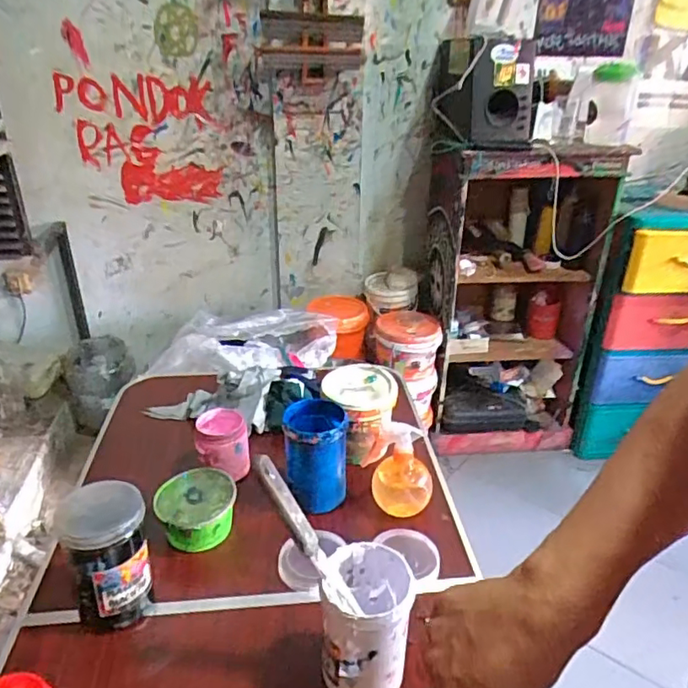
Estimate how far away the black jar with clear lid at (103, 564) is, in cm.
70.2
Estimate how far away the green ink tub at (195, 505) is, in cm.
83.5
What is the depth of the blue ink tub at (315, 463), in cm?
89.2
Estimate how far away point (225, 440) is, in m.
0.908
